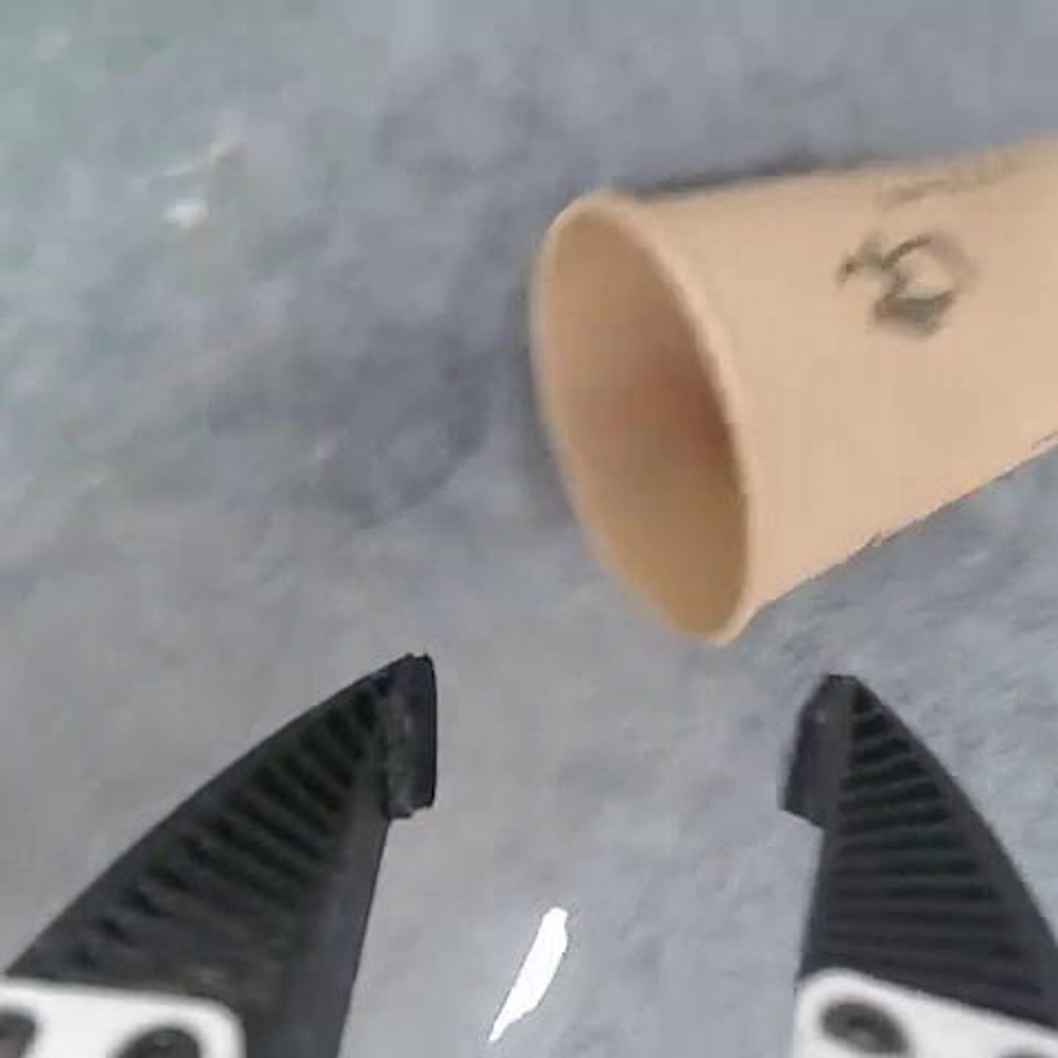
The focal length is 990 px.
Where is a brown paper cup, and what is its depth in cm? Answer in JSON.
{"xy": [785, 364], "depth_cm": 13.2}
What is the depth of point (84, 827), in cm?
21.0
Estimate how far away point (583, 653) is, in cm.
22.6
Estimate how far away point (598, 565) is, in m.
0.22
